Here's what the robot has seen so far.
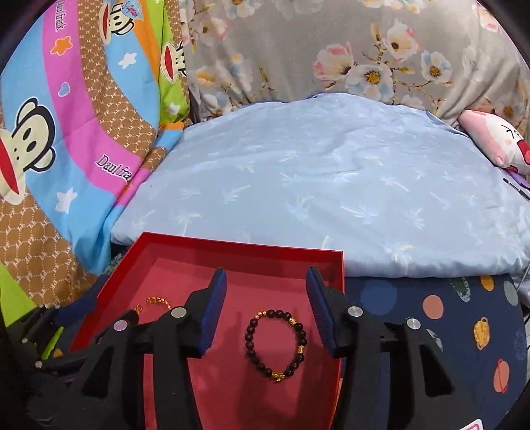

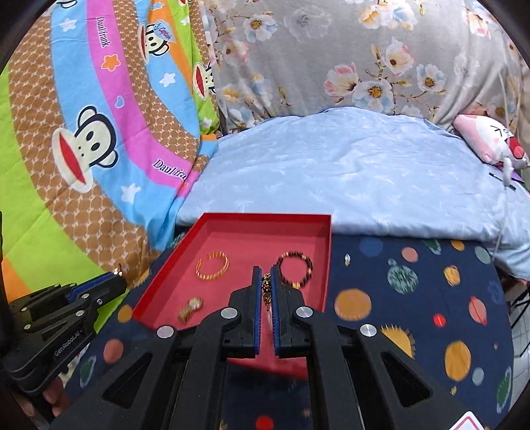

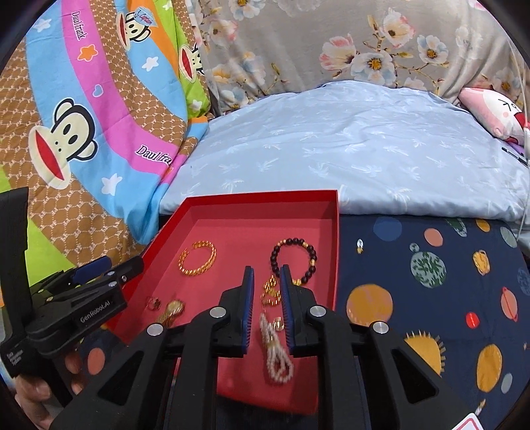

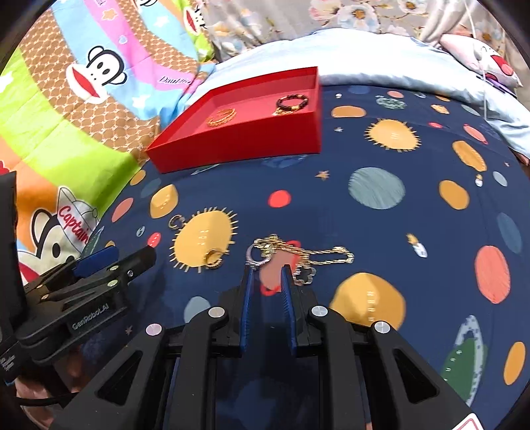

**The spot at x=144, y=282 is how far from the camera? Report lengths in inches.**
~6.6 inches

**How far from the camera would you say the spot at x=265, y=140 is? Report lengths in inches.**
~8.0 inches

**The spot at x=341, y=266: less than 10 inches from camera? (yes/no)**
yes

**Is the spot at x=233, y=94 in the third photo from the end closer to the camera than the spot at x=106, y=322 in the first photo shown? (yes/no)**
no

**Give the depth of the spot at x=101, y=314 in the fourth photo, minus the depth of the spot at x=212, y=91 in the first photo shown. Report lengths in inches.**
-29.2 inches

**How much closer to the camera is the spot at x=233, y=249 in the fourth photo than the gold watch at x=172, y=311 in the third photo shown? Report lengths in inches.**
1.9 inches

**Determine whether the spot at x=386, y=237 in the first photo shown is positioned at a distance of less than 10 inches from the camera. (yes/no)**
yes

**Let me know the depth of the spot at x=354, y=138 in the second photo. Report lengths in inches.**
~26.1 inches

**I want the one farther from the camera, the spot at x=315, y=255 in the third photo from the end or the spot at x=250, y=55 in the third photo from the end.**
the spot at x=250, y=55 in the third photo from the end

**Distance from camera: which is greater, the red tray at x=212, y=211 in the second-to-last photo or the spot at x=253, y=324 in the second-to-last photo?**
the red tray at x=212, y=211 in the second-to-last photo

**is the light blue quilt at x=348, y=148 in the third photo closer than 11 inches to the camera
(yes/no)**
no

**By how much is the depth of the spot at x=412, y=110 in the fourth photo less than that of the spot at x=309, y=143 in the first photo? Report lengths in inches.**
8.8 inches

